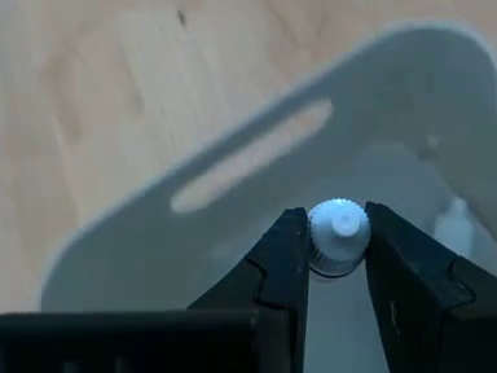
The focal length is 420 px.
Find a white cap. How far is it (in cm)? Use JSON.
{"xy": [339, 224], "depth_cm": 9.3}
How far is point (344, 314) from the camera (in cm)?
16.0
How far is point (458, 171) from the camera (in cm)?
16.6
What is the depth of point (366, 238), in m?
0.093
